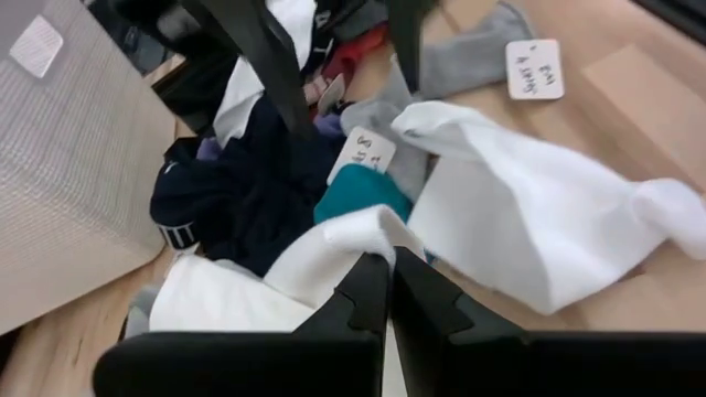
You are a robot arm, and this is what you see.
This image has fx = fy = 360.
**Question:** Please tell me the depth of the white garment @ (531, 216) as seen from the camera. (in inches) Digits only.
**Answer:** 6.6

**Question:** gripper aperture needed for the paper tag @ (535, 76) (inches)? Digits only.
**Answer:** 1.4

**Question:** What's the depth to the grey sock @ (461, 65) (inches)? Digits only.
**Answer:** 10.8

